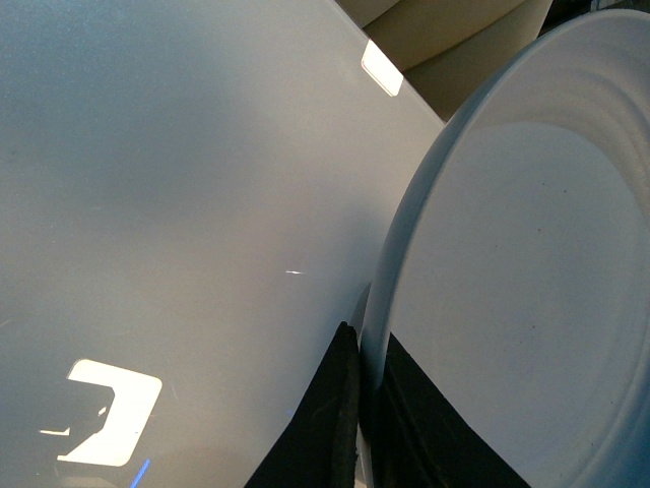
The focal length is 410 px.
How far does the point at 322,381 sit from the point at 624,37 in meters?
0.135

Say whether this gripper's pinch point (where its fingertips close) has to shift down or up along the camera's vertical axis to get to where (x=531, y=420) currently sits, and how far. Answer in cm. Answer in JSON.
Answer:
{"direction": "down", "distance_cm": 4.5}

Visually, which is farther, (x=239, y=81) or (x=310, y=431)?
(x=239, y=81)

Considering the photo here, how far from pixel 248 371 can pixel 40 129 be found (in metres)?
0.269

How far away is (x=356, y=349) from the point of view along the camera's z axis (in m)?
0.088

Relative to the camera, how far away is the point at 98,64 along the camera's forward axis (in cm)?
32.9

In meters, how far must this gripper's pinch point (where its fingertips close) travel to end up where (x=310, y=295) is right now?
0.350

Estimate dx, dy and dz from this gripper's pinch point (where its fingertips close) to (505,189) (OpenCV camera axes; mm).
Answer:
(50, -41, 30)

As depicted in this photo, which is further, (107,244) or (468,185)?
(107,244)

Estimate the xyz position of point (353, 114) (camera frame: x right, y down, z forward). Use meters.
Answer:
(0.037, -0.171, 0.511)

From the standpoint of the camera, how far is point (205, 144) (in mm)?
384

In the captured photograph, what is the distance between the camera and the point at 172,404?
1.147ft

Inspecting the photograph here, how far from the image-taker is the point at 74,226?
0.312 meters

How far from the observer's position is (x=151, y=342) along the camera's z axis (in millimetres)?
342

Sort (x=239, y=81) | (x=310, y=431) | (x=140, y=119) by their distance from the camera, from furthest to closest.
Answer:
(x=239, y=81) > (x=140, y=119) > (x=310, y=431)

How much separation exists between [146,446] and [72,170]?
0.761ft

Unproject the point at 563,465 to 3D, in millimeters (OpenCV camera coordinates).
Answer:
(98, 88, 165)

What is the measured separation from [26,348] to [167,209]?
0.147 metres

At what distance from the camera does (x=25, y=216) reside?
292 mm

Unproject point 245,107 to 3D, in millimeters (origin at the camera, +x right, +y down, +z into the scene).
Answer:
(-81, -146, 414)

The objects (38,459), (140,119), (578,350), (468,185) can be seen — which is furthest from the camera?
(140,119)

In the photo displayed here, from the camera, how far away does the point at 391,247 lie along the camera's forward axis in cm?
8.6

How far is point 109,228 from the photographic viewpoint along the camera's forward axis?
1.073 ft

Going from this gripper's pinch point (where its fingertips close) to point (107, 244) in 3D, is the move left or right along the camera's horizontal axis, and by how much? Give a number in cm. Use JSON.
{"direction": "left", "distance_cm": 18.4}

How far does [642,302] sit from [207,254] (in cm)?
32.1

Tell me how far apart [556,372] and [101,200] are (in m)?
0.330
